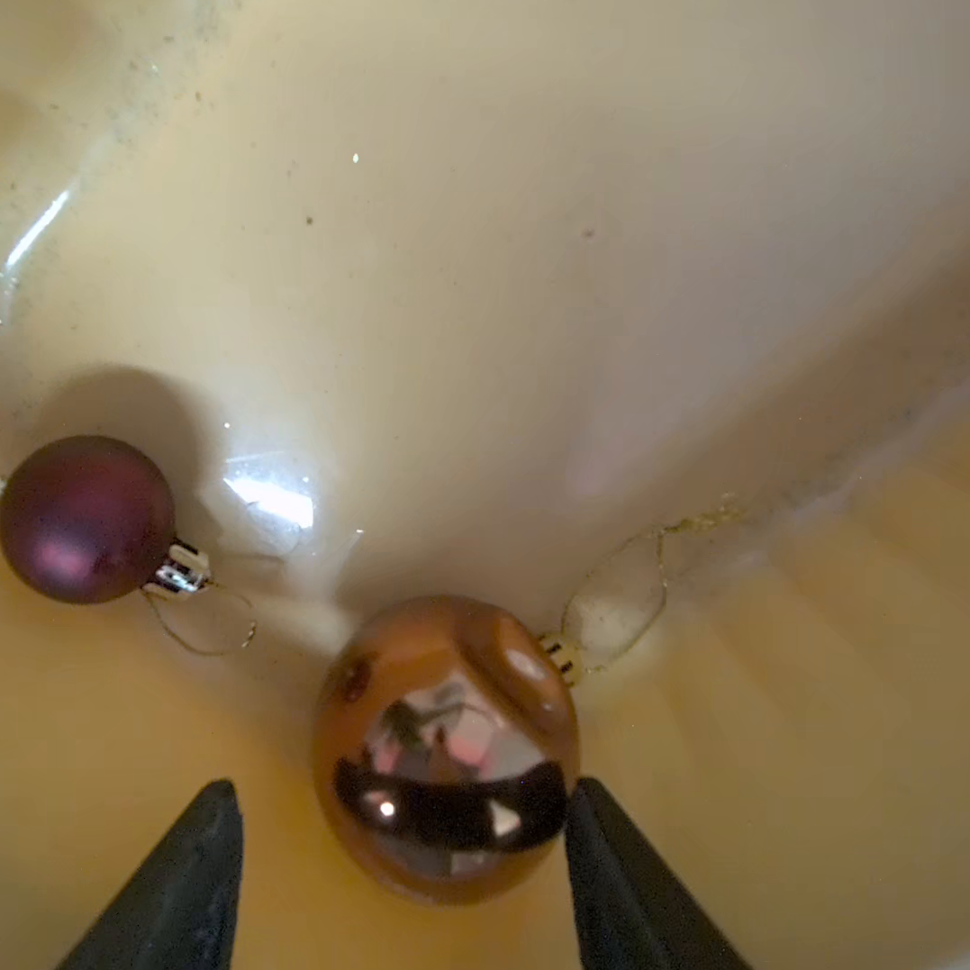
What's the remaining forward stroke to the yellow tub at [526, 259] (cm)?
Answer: 4.9
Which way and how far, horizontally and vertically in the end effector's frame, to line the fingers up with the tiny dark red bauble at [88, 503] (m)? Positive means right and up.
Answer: [-0.059, +0.036]
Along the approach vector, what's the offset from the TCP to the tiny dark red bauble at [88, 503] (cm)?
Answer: 3.5
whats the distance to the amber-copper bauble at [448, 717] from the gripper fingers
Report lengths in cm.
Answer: 1.9
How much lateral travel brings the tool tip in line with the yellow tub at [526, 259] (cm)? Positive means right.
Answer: +2.0
